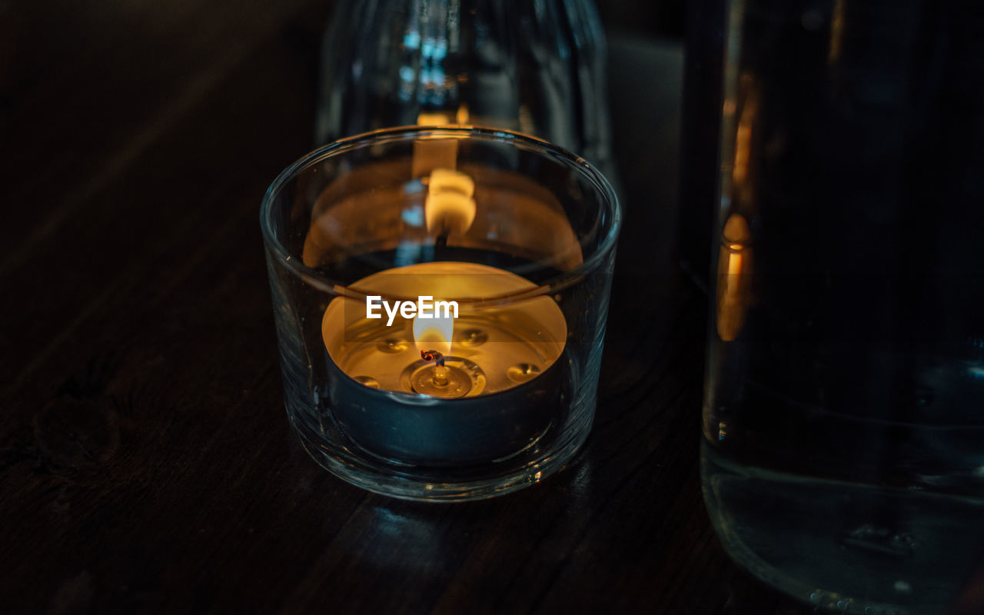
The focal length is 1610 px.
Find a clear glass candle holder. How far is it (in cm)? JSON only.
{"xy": [441, 307], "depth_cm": 23.2}
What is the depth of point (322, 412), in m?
0.241
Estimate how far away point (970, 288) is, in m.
0.223
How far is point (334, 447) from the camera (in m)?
0.238
